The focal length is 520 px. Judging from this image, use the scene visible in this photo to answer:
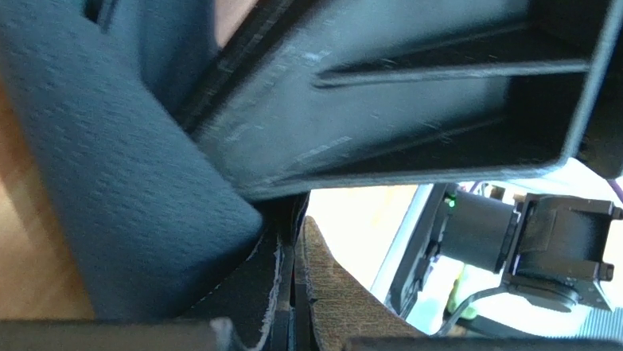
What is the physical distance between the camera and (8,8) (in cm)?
6.1

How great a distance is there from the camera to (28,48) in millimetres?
63

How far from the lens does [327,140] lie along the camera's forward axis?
9.9 cm

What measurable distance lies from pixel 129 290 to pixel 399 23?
2.59 inches

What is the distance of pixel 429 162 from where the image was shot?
10.4cm

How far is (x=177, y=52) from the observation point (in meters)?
0.094

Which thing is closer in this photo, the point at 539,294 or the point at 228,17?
the point at 228,17

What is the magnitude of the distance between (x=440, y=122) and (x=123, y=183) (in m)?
0.063

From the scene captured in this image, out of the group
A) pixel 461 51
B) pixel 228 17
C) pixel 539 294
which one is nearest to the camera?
pixel 461 51

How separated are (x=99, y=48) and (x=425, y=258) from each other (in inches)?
15.81

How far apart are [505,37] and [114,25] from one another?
0.068 metres

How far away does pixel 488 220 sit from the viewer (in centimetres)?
43.1

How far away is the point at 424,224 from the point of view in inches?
16.70

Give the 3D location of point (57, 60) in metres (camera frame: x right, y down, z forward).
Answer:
(-0.033, -0.015, 0.065)

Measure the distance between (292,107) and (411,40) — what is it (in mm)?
24

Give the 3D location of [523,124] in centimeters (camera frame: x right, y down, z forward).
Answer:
(4.4, -1.1, 10.7)

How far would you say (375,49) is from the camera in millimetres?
90

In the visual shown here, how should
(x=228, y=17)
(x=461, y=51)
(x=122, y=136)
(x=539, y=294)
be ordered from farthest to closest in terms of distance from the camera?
(x=539, y=294), (x=228, y=17), (x=461, y=51), (x=122, y=136)

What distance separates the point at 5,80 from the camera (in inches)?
2.65

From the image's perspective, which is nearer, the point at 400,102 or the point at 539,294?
the point at 400,102

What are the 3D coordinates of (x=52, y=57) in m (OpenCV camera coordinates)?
(-0.033, -0.015, 0.064)

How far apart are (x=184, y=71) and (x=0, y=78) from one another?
0.033m

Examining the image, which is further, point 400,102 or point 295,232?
point 295,232
